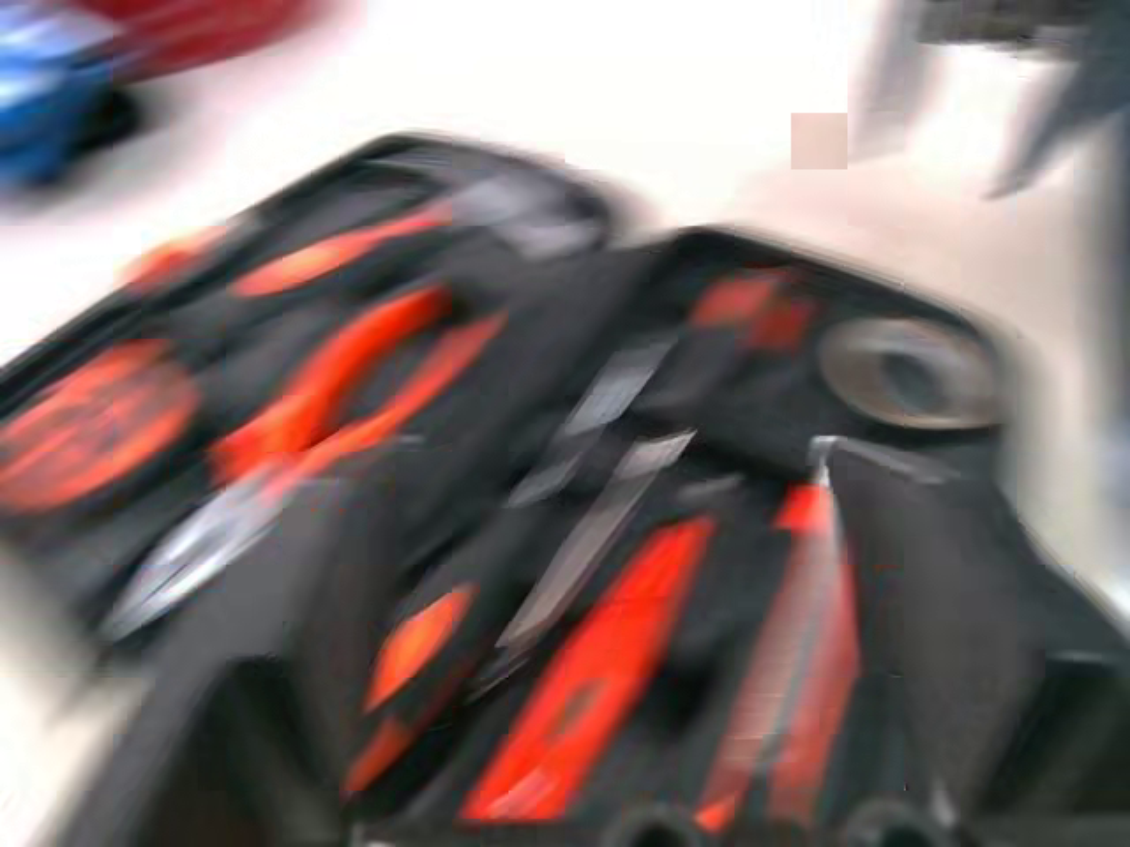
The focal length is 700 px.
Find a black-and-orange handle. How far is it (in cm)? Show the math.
Pixel: (594, 680)
Endpoints: (560, 650), (637, 700)
Span in pixels = √((637 - 560)² + (700 - 650)²) = 92 px
Real span ≈ 2.2 cm
Depth = focal length × real span / span in pixels = 700 × 2.2 / 92 = 16.7 cm
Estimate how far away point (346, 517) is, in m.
0.080
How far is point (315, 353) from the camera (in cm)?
23.1
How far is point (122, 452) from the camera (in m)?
0.202
